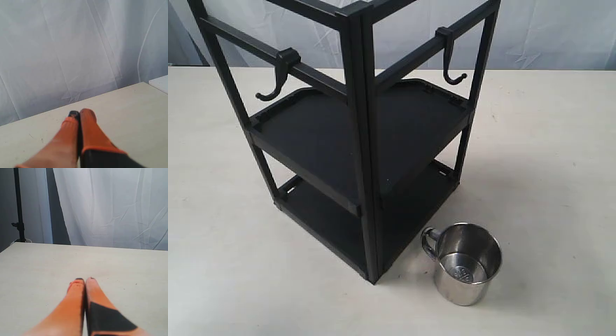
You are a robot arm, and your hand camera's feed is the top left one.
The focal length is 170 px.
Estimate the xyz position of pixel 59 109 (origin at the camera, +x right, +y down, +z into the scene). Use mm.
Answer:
(-99, 103, 703)

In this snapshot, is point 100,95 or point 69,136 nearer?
point 69,136

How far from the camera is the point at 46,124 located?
615mm

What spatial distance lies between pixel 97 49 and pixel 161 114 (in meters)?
0.374

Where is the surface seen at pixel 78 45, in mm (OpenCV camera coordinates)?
(-23, -166, 727)

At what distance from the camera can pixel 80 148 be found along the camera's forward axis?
0.331 ft

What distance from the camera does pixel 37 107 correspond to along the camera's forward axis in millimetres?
787

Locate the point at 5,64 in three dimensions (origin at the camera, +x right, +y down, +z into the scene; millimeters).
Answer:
(-321, -81, 699)

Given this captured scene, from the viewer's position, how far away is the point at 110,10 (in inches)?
27.93

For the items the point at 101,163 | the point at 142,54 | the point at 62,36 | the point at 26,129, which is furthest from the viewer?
the point at 142,54

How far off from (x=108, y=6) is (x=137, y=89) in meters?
0.361

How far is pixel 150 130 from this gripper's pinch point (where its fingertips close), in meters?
0.394

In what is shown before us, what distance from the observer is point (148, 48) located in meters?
0.791

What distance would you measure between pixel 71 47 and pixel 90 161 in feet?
2.260

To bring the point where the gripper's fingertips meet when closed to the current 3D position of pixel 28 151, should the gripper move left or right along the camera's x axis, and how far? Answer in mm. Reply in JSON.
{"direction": "left", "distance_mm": 156}

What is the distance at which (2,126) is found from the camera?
2.261 ft

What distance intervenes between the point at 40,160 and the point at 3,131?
2.183ft

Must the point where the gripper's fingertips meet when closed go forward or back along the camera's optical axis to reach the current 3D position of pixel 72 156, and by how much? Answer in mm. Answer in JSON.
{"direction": "back", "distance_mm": 56}

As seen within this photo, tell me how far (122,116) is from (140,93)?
0.523 ft

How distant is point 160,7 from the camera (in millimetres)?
735

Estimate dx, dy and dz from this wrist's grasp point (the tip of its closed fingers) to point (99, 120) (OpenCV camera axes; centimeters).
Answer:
(5.2, 9.0, 43.9)

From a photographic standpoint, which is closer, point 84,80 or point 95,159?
point 95,159

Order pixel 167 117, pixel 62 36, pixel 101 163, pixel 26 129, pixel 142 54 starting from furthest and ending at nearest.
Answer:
pixel 142 54
pixel 62 36
pixel 26 129
pixel 167 117
pixel 101 163

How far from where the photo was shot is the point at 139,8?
0.723 m

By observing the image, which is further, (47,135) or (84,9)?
(84,9)

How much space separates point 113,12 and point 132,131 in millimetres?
486

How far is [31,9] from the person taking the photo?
0.654m
